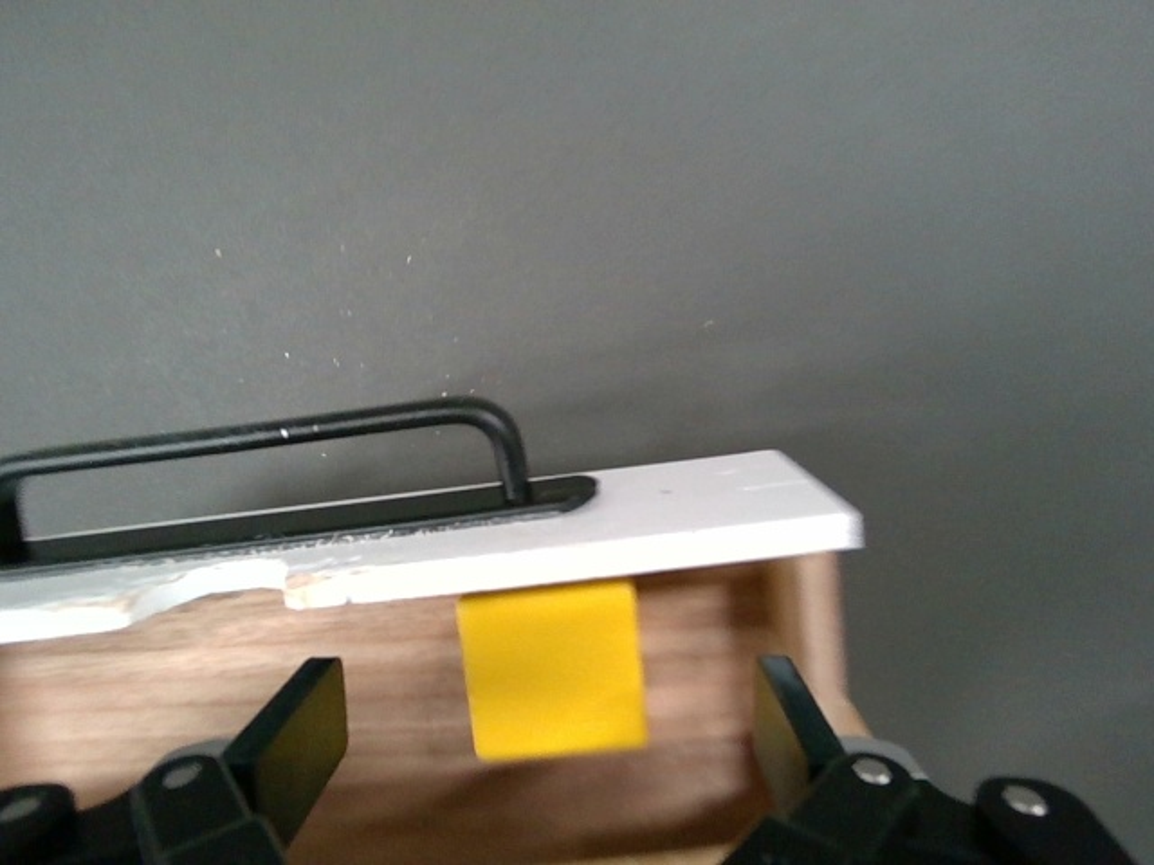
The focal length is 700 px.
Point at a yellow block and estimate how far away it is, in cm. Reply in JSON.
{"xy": [552, 673], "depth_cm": 18.1}
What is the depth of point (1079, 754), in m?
0.383
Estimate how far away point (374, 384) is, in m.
0.344
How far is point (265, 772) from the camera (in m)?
0.116
